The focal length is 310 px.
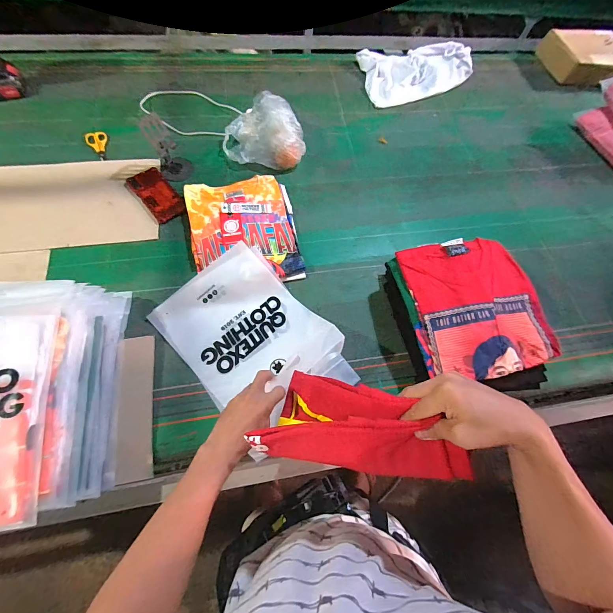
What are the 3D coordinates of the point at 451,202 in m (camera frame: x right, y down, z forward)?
(0.382, -0.275, 0.813)

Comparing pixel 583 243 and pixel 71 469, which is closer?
pixel 71 469

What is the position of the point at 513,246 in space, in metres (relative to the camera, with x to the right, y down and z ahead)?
(0.514, -0.149, 0.765)

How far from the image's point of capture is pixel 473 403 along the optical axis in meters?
0.320

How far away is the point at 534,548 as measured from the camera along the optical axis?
1.105 ft

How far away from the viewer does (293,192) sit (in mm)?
787

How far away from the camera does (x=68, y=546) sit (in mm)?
1140

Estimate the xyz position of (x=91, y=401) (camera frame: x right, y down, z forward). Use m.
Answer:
(-0.351, 0.156, 0.504)

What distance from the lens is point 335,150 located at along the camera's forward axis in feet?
2.941

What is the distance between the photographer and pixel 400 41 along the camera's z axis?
45.91 inches

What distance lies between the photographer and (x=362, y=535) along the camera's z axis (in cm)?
42.3

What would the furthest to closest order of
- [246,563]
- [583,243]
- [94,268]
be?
[583,243] → [94,268] → [246,563]

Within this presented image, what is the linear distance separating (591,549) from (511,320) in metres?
0.350

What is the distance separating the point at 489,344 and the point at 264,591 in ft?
1.587

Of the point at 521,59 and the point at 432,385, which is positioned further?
the point at 521,59

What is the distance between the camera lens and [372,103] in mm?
980

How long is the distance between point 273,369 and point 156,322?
10.11 inches

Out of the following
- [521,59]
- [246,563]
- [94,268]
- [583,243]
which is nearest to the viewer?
[246,563]

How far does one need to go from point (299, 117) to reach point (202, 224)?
0.482 metres

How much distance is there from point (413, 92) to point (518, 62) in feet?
1.789

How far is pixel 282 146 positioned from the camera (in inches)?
31.15

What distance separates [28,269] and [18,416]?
0.403 m

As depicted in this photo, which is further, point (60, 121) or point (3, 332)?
point (60, 121)
